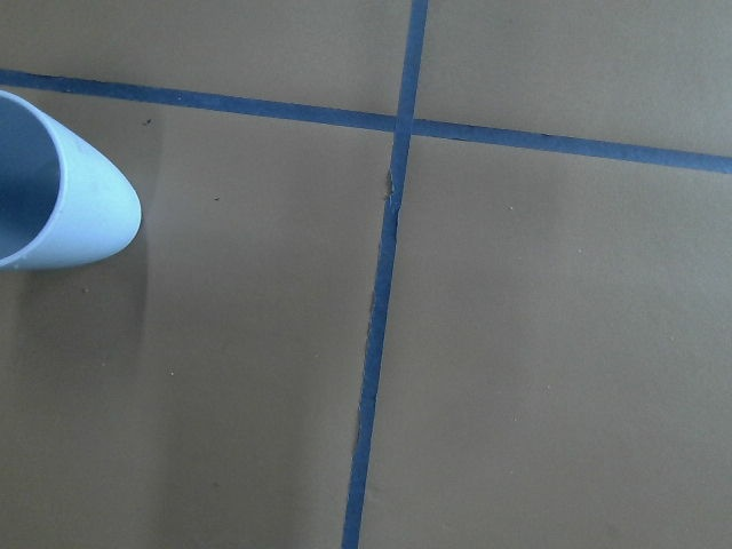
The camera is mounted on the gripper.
In the real scene, point column 236, row 294 and point column 451, row 273 are separated by 5.3 inches, point to point.
In the real scene, point column 102, row 423 and point column 574, row 65 are separated by 14.5 inches, point to point.
In the real scene, point column 50, row 381 and point column 125, row 384 are separated by 1.8 inches, point to point.
The depth at point column 102, row 423 is 12.9 inches.
